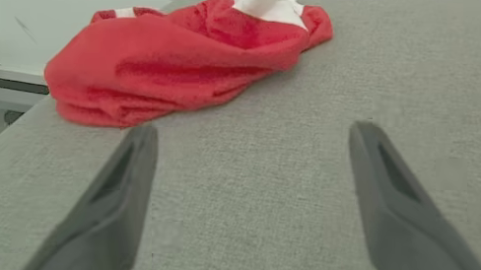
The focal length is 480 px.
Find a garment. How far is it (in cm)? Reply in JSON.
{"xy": [148, 65], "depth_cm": 30.9}
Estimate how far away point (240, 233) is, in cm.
24.6
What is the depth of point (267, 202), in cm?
25.8
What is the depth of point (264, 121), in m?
0.310
